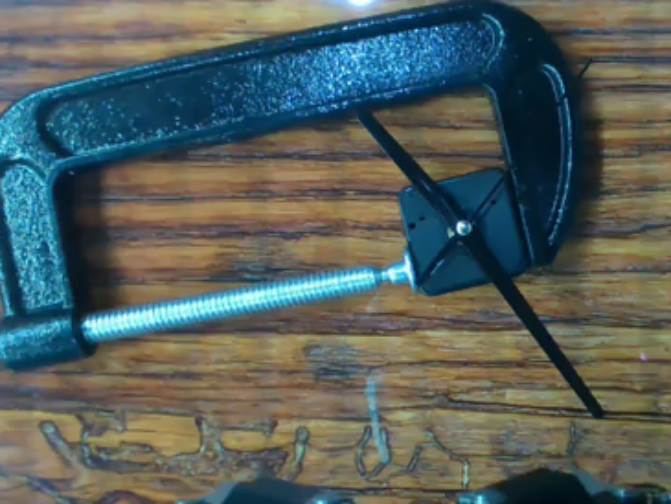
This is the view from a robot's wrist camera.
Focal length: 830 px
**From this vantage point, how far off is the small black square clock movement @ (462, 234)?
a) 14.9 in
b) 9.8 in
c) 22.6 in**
a) 14.9 in

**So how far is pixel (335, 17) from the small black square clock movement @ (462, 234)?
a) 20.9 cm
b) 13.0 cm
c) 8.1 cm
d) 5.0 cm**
b) 13.0 cm

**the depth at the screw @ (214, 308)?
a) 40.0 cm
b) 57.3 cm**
a) 40.0 cm

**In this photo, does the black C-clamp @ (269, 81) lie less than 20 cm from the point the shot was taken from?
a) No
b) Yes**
a) No

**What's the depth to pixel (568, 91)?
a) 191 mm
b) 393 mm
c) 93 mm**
b) 393 mm

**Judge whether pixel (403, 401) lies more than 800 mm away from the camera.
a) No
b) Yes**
a) No

